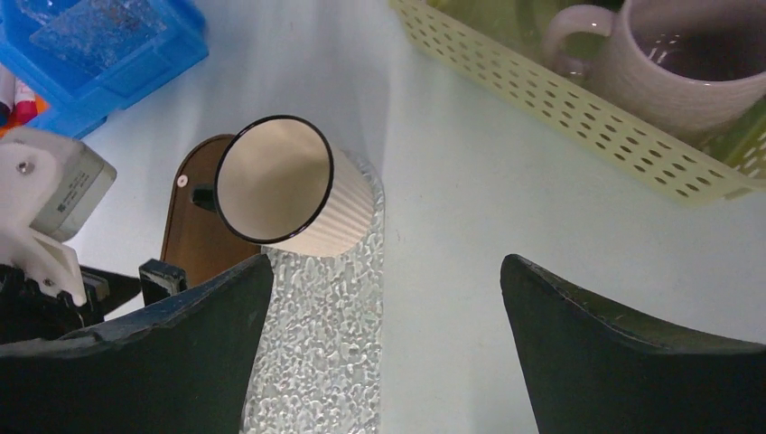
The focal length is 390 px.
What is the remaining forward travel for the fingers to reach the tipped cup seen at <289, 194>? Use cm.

13.6 centimeters

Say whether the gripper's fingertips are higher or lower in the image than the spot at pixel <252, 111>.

lower

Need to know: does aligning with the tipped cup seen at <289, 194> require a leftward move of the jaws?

yes

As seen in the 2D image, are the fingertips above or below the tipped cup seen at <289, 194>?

below

